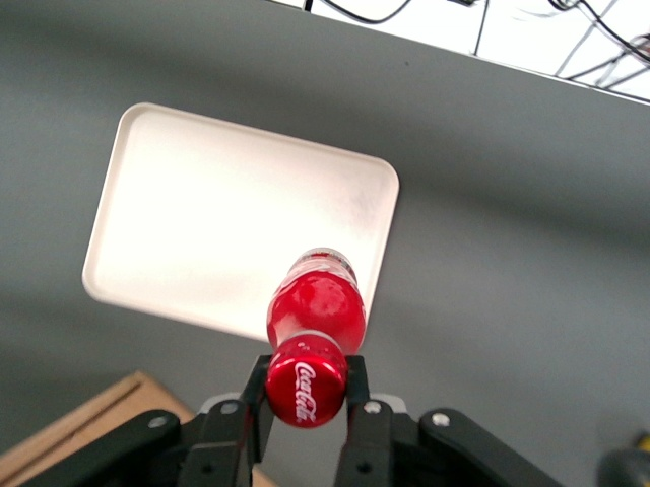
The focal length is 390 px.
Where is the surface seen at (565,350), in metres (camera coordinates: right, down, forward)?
(0.327, 0.148, 0.539)

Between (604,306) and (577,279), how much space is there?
0.055m

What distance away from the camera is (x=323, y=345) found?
5.03 inches

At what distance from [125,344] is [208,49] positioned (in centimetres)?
41.8

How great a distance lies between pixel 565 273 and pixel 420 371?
0.243 meters

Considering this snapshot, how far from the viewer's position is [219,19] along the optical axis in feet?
1.739

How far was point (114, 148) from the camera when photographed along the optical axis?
1.723 ft

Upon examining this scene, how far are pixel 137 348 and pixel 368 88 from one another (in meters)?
0.473

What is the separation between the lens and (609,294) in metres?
0.540

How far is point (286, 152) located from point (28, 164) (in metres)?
0.349

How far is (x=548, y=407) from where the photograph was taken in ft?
1.766

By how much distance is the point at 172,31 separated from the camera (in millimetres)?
528

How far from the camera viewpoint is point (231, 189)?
1.737ft

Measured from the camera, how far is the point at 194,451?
86 mm

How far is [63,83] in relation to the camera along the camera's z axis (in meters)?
0.525

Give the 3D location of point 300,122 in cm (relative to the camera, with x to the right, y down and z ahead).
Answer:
(-4.0, -16.6, 53.2)

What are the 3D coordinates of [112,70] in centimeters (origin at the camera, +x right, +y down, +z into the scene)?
(-29.5, -23.6, 52.6)

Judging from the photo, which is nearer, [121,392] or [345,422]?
[121,392]

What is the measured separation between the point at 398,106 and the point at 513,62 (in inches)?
7.25

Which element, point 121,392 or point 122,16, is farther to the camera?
point 122,16

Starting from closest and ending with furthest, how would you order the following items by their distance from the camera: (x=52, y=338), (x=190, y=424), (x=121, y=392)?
(x=190, y=424)
(x=121, y=392)
(x=52, y=338)

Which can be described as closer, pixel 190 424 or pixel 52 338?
pixel 190 424

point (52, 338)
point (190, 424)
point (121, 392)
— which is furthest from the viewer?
point (52, 338)
